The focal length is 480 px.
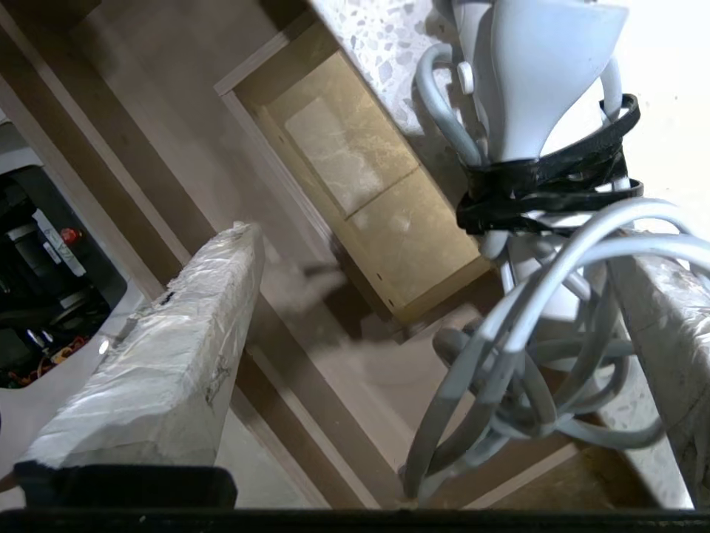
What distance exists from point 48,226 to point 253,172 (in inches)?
16.48

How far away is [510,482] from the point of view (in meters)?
0.64

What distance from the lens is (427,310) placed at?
626 mm

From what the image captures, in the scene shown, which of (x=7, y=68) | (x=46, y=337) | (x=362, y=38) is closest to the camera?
(x=362, y=38)

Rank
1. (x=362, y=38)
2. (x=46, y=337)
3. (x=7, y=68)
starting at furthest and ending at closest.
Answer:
(x=46, y=337) > (x=7, y=68) > (x=362, y=38)

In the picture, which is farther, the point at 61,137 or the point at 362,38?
the point at 61,137

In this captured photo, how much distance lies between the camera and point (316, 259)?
0.74 meters

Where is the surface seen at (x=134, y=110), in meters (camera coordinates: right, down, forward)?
(-0.326, -0.232, 0.743)

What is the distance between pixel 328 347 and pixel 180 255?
0.25m

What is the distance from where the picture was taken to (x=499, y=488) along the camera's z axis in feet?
2.11

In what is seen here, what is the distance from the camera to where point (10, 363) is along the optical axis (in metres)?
0.95

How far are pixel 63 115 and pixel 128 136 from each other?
87 mm

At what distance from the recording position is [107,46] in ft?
2.42

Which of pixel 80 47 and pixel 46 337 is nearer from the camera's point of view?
pixel 80 47

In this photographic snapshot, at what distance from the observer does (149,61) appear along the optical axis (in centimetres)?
72.8

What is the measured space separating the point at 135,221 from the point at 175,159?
0.425 feet

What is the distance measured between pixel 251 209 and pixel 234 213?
0.03 metres

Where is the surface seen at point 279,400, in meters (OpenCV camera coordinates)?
(-0.106, 0.190, 0.694)

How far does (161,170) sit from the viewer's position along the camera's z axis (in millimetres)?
748

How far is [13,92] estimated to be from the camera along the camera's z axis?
61.8 cm

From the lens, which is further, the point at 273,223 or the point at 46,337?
the point at 46,337

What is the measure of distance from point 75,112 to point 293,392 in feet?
1.62

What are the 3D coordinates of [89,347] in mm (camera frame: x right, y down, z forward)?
(-470, 144, 895)
